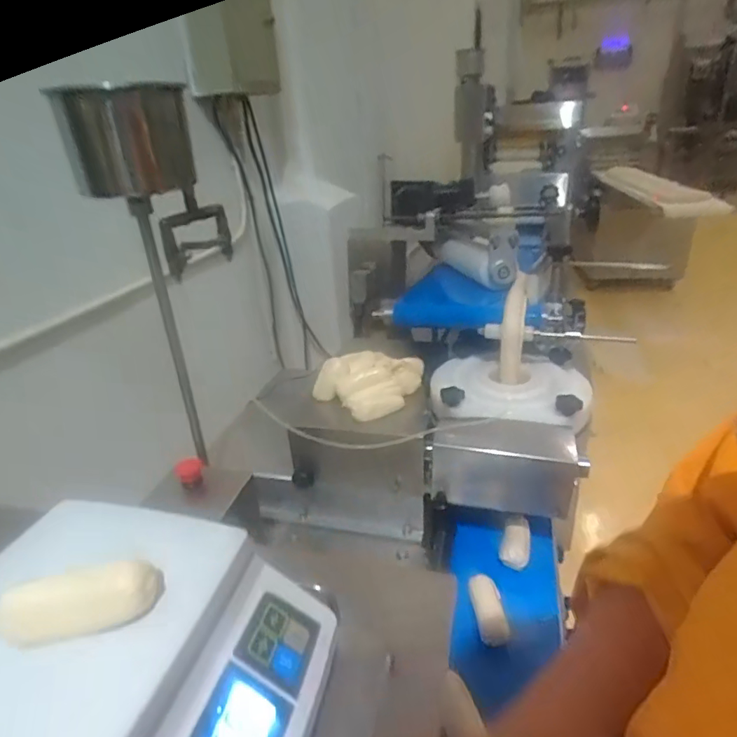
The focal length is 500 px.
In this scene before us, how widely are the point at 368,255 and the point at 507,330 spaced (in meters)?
0.526

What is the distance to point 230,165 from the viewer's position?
5.351 feet

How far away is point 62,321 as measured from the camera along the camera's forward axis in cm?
82.0

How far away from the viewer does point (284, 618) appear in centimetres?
40.5

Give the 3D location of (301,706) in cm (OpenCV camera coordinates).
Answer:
(-4.9, 24.9, 36.9)

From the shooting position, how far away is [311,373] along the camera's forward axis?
123.3cm

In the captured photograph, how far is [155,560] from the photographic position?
41.8cm

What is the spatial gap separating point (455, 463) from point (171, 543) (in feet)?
1.392

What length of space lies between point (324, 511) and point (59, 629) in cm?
58.5

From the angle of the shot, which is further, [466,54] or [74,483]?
[466,54]

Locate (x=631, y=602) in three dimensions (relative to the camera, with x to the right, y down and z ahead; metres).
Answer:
(0.175, 0.155, 0.333)

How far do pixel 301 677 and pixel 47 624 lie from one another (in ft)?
0.594

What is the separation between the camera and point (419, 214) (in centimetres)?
126.1

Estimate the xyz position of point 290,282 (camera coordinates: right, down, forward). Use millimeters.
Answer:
(-333, -366, 2137)

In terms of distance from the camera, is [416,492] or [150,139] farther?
[416,492]

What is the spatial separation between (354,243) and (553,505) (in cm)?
74.9

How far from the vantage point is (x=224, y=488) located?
0.753m

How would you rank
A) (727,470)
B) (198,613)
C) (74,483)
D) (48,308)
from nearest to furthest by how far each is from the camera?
(727,470) < (198,613) < (48,308) < (74,483)

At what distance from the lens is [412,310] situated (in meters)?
0.963

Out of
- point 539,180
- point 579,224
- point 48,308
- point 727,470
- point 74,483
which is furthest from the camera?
point 539,180

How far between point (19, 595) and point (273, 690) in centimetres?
18.2

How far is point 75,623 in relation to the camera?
0.321 meters

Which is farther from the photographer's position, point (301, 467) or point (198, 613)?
point (301, 467)
